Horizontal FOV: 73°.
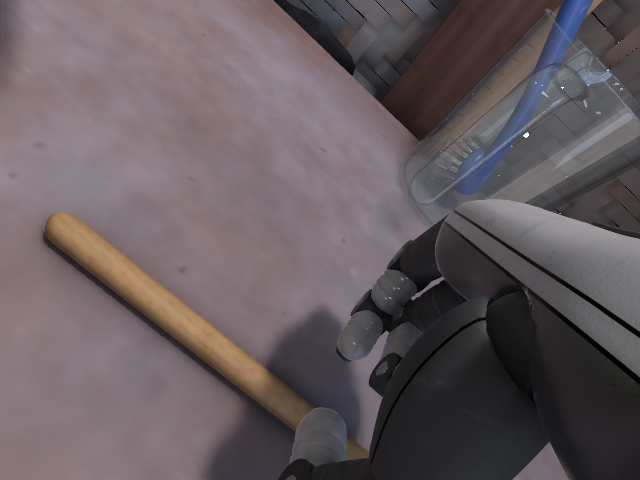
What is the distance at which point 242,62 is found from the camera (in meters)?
0.308

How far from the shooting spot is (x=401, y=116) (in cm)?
47.4

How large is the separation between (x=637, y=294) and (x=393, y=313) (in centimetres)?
11.8

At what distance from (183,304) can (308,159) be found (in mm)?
154

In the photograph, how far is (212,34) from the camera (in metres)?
0.304

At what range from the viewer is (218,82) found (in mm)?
278

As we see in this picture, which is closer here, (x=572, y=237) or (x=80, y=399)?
(x=572, y=237)

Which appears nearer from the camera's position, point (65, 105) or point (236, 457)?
point (236, 457)

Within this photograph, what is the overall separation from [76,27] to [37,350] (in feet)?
0.578

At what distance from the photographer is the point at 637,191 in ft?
1.581

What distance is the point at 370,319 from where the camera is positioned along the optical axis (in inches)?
6.78

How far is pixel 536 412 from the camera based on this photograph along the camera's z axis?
7.5 cm

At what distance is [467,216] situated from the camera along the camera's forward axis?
0.391 feet

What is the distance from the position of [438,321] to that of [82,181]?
0.161m

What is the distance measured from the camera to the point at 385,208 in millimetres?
317

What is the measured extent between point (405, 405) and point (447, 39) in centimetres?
41.4

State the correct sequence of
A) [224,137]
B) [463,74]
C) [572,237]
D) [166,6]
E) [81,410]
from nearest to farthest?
[572,237] < [81,410] < [224,137] < [166,6] < [463,74]

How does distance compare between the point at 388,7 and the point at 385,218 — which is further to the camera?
the point at 388,7

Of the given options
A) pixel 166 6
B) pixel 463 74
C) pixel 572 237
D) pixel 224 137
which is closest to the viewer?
pixel 572 237

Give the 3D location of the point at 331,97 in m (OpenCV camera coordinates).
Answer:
(0.010, -0.118, 0.361)

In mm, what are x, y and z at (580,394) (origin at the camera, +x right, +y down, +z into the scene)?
(36, 21, 60)

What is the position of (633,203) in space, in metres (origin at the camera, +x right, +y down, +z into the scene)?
(0.353, -0.041, 0.490)

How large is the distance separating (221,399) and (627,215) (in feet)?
1.707
